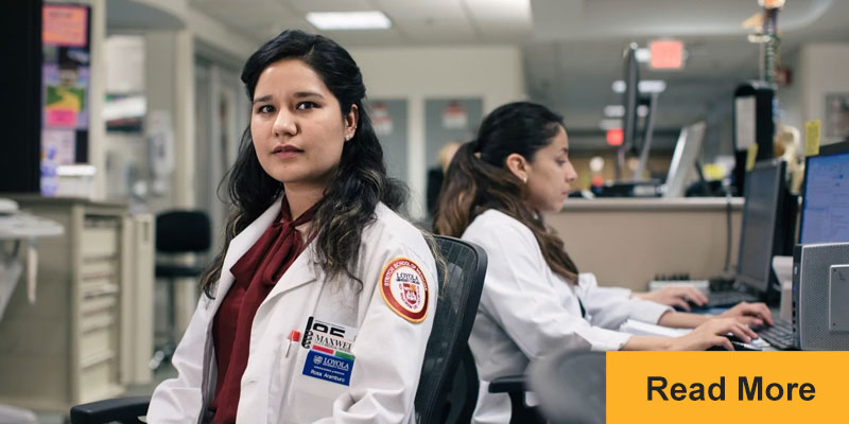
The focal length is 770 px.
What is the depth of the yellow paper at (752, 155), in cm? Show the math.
Opposite edges: (752, 144), (750, 170)
Real size ≈ 8.9 cm
Size in pixels = √((752 - 750)² + (170 - 144)²) = 26 px
Depth = focal length · real size / size in pixels = 770 · 8.9 / 26 = 263.6 cm
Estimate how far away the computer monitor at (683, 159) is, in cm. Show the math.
Opposite edges: (698, 122), (673, 198)
Real size ≈ 35.0 cm
Size in pixels = √((698 - 673)² + (198 - 122)²) = 80 px
Depth = focal length · real size / size in pixels = 770 · 35.0 / 80 = 336.9 cm
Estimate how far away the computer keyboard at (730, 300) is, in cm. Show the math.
Opposite edges: (708, 299), (760, 299)
Real size ≈ 14.4 cm
Size in pixels = 760 - 708 = 52 px
Depth = focal length · real size / size in pixels = 770 · 14.4 / 52 = 213.2 cm
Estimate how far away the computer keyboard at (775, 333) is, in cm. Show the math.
Opposite edges: (756, 332), (794, 332)
Real size ≈ 7.6 cm
Size in pixels = 794 - 756 = 38 px
Depth = focal length · real size / size in pixels = 770 · 7.6 / 38 = 154.0 cm
